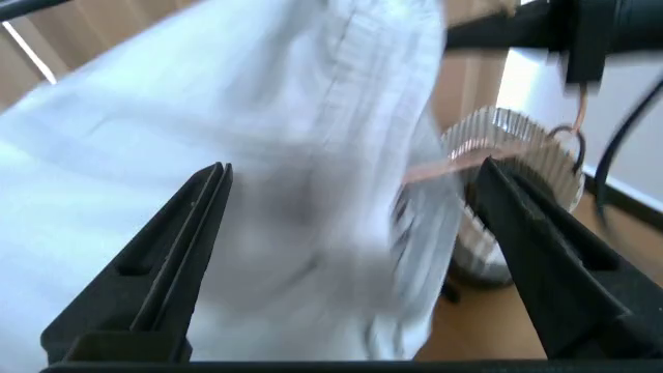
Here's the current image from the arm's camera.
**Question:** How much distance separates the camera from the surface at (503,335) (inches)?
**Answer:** 39.9

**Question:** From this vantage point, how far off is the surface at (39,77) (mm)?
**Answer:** 523

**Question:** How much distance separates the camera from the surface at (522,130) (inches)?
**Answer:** 38.0

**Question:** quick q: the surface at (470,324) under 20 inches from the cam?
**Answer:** No.

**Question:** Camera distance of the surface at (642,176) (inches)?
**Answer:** 44.1

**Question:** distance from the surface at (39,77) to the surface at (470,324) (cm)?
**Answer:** 120.1

